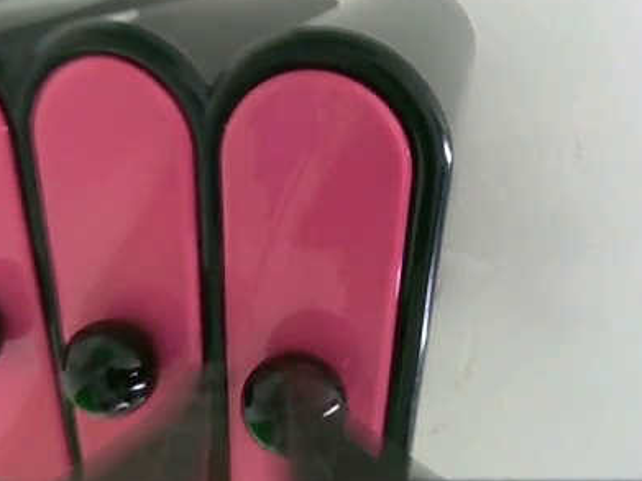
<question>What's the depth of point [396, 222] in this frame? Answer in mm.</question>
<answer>167 millimeters.</answer>
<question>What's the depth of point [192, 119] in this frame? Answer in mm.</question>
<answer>164 millimeters.</answer>
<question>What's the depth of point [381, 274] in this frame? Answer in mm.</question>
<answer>174 millimeters.</answer>
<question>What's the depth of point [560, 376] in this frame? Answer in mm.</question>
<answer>406 millimeters.</answer>
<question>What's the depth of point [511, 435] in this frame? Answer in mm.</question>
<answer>418 millimeters.</answer>
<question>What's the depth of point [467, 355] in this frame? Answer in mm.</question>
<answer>416 millimeters.</answer>
